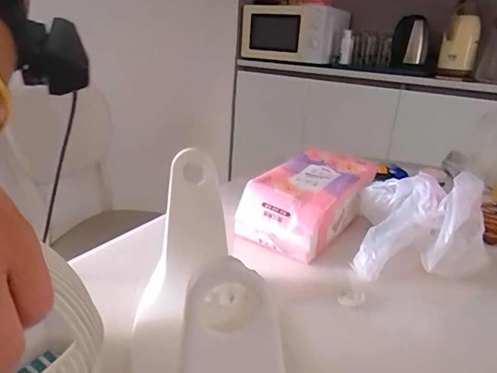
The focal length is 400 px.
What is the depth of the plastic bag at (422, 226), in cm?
56.0
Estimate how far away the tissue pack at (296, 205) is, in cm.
65.9
